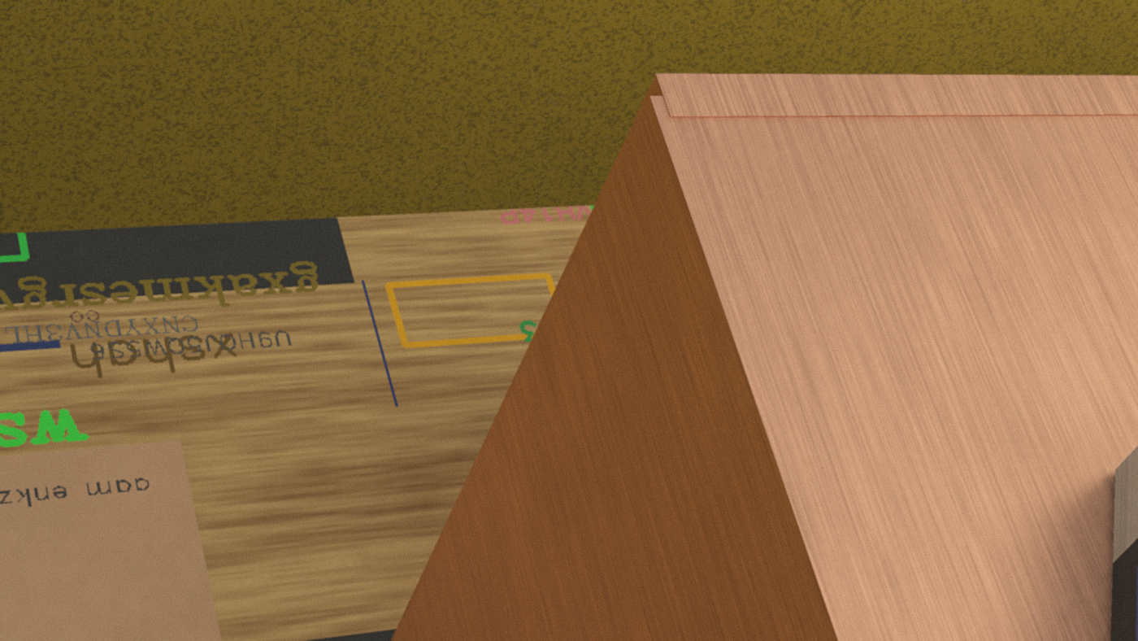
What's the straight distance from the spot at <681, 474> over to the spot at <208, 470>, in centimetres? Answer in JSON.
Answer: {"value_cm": 31.9}
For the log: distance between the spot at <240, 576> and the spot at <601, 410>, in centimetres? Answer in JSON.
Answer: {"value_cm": 25.1}
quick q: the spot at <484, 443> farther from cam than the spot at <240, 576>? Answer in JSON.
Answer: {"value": false}
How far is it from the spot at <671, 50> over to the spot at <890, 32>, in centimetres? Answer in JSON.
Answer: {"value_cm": 15.4}
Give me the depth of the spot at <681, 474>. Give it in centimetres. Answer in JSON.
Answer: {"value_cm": 50.9}
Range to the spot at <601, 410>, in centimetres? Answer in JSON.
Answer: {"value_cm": 55.6}
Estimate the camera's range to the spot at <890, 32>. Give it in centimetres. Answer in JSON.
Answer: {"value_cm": 134.5}
